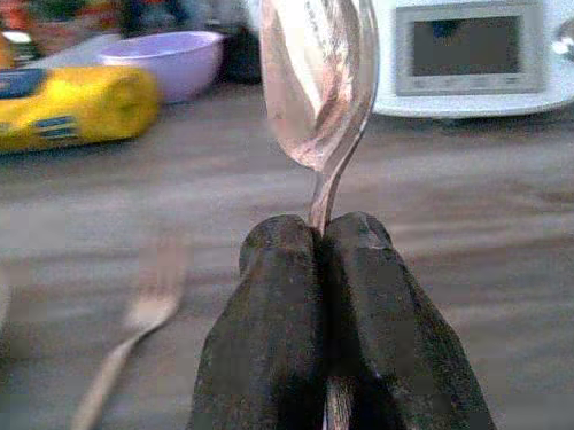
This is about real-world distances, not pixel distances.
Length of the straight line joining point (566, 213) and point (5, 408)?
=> approx. 30.1 cm
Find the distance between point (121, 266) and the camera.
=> approx. 26.1 cm
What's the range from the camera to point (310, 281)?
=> approx. 7.2 cm
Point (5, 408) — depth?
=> approx. 18.3 cm
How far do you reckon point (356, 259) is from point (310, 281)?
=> approx. 0.9 cm
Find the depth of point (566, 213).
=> approx. 27.1 cm
